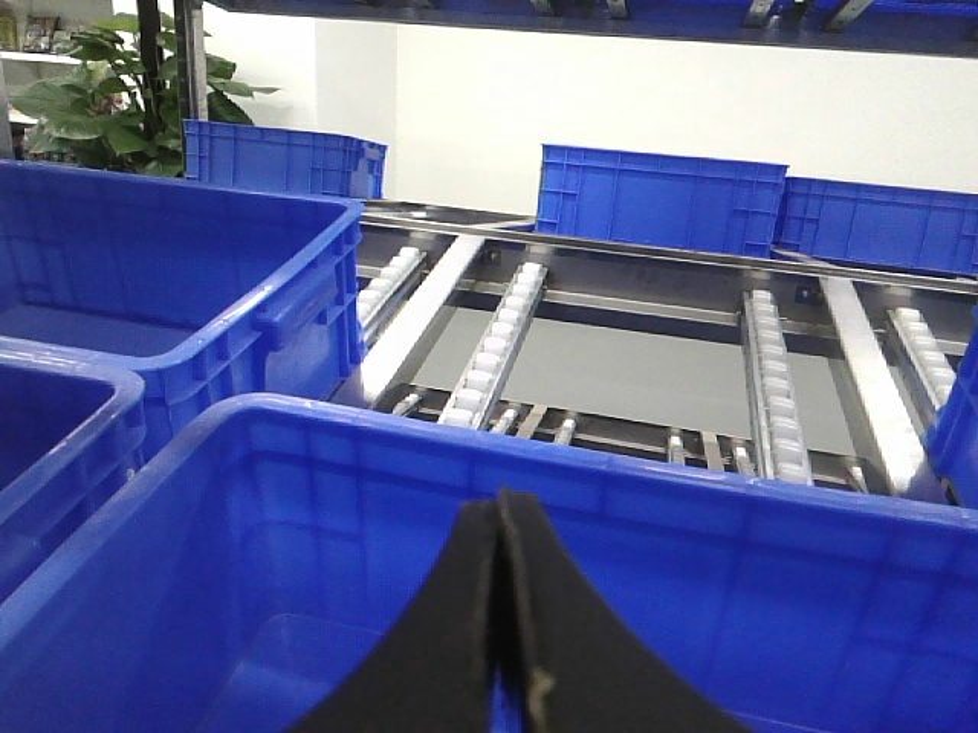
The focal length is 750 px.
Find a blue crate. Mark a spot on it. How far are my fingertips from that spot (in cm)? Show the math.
Where the fingertips would meet: pixel (503, 555), depth ≈ 11.7 cm
Blue crate: pixel (239, 156), depth ≈ 183.0 cm
Forward = object depth - fingertip depth = 183.0 - 11.7 = 171.3 cm
Right of the fingertips ≈ -59.5 cm
Down from the fingertips ≈ -49.8 cm
Total distance = sqrt(forward^2 + right^2 + down^2) = sqrt(171.3^2 + (-59.5)^2 + (-49.8)^2) = 188.1 cm
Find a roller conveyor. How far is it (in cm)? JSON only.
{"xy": [858, 321], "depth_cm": 90.2}
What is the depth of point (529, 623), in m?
0.079
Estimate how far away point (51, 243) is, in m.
0.808
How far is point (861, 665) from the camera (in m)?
0.399
